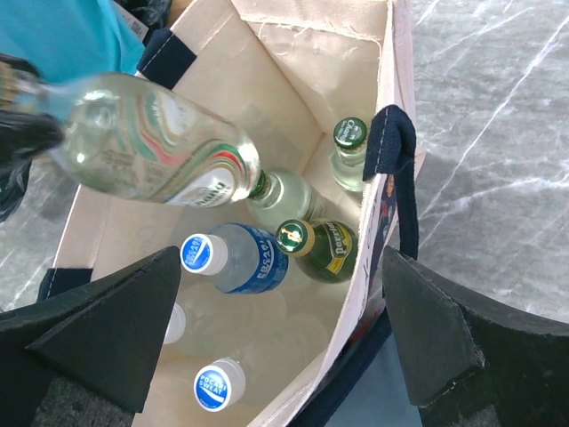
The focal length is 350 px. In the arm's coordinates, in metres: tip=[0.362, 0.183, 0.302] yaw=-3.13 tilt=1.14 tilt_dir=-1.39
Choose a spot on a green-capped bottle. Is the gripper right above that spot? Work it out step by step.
Green-capped bottle: pixel (323, 245)
Spot straight below the gripper: (373, 280)
Error right in the picture ≈ -0.023 m
Error up in the picture ≈ 0.025 m
Picture right, in the arm's axes = (cos(yaw), sin(yaw)) = (cos(-3.13), sin(-3.13)) = (-1.000, -0.012)
Picture up, in the arm's axes = (-sin(yaw), cos(yaw)) = (0.012, -1.000)
Move = error right × picture right + error up × picture up = -0.023 × (-1.000, -0.012) + 0.025 × (0.012, -1.000) = (0.023, -0.025) m
Goal = tip + move = (0.362, 0.183) + (0.023, -0.025) = (0.385, 0.158) m
Distance to move = √(0.023² + (-0.025)²) = 0.034 m
Lined up (within 0.02 m)? 0.034 ≥ 0.02, so no
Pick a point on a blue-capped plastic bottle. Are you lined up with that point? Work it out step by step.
Blue-capped plastic bottle: pixel (240, 255)
Spot straight below the gripper: (373, 280)
Error right in the picture ≈ -0.081 m
Error up in the picture ≈ 0.014 m
Picture right, in the arm's axes = (cos(yaw), sin(yaw)) = (cos(-3.13), sin(-3.13)) = (-1.000, -0.012)
Picture up, in the arm's axes = (-sin(yaw), cos(yaw)) = (0.012, -1.000)
Move = error right × picture right + error up × picture up = -0.081 × (-1.000, -0.012) + 0.014 × (0.012, -1.000) = (0.081, -0.013) m
Goal = tip + move = (0.362, 0.183) + (0.081, -0.013) = (0.443, 0.170) m
Distance to move = √(0.081² + (-0.013)²) = 0.082 m
Lined up (within 0.02 m)? 0.082 ≥ 0.02, so no
